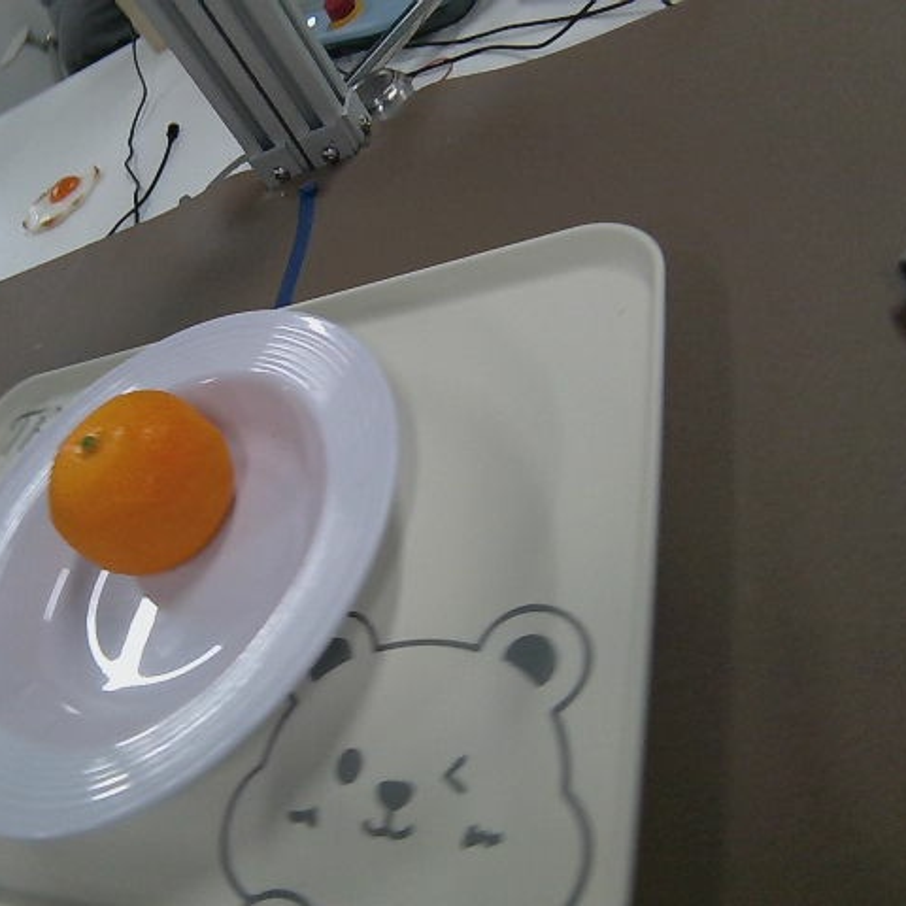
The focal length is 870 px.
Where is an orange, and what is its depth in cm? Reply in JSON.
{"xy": [144, 470], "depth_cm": 33.4}
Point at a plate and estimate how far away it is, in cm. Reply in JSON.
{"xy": [76, 689], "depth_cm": 34.8}
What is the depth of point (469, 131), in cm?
44.2
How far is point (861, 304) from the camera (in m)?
0.270
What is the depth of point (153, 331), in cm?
48.5
